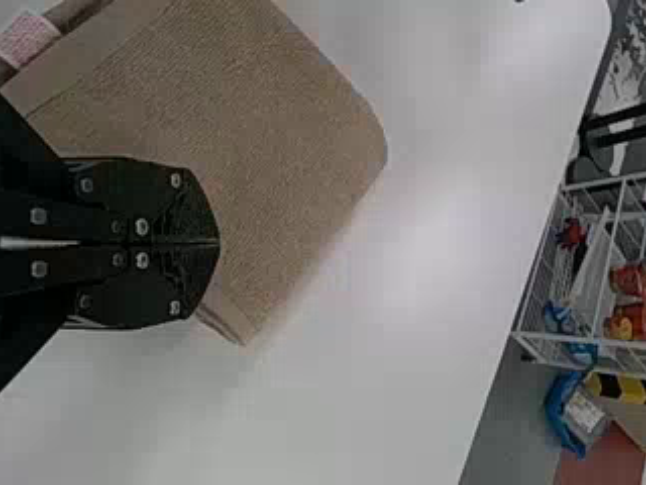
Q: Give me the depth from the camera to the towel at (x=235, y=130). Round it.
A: approximately 25cm
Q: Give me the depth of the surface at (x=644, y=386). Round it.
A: approximately 176cm
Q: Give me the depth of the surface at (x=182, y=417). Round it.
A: approximately 27cm
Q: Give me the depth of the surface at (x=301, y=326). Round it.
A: approximately 32cm
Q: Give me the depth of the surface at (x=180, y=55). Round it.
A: approximately 24cm
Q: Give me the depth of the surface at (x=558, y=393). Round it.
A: approximately 178cm
